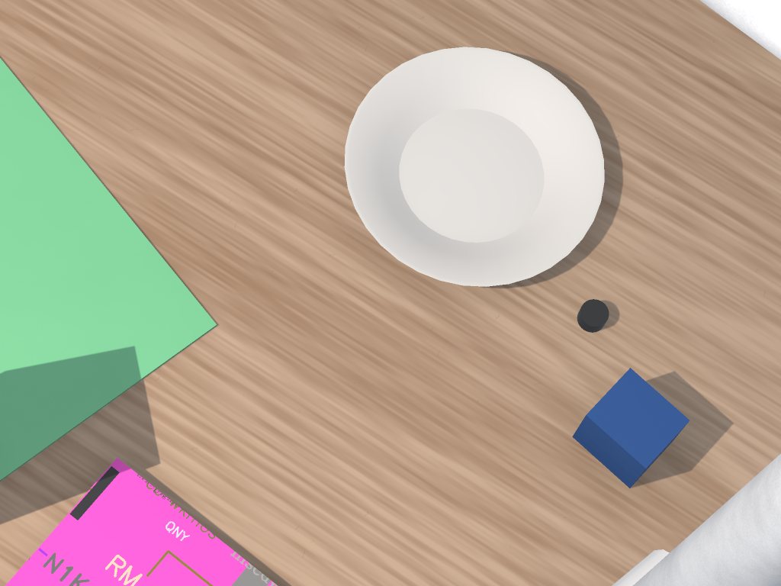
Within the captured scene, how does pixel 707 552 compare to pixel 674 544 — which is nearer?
pixel 707 552

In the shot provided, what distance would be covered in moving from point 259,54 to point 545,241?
0.235 metres

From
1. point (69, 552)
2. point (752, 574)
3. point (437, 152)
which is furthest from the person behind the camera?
point (437, 152)

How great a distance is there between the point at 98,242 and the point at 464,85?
0.880 feet

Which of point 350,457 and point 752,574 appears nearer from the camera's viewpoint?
point 752,574

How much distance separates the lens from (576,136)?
49.42 inches

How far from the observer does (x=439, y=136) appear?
1261 millimetres

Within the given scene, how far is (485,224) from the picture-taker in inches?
48.85

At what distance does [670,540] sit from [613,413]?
0.094 metres

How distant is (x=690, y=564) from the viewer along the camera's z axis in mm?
853

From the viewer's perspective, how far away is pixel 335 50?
4.202 ft

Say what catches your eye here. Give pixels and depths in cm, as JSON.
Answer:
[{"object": "block", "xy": [630, 427], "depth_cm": 115.3}]

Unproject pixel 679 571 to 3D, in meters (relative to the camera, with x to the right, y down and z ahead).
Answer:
(0.135, 0.130, 0.874)

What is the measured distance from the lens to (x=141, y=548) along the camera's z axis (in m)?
1.136

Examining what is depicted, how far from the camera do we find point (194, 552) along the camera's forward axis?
44.81 inches

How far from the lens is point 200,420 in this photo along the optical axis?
118.2cm

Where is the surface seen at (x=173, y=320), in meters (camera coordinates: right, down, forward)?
(-0.139, 0.017, 1.201)

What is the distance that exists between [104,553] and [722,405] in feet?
1.331
